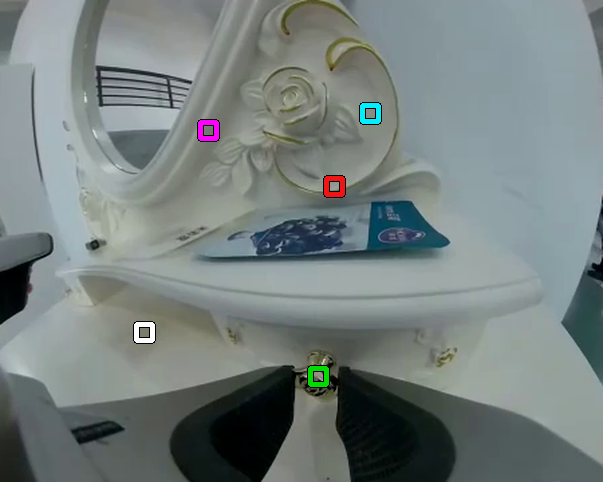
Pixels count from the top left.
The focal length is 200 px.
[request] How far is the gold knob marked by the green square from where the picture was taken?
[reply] The depth is 9.0 centimeters.
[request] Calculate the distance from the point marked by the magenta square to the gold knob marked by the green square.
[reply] It comes to 23.2 centimeters.
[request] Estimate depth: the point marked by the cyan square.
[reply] Approximately 14.1 centimeters.
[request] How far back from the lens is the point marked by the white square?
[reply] I'd estimate 20.0 centimeters.
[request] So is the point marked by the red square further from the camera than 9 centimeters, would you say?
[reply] Yes.
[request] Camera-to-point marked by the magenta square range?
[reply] The point marked by the magenta square sits about 18.8 centimeters away.
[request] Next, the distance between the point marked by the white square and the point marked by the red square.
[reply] Around 27.4 centimeters, point to point.
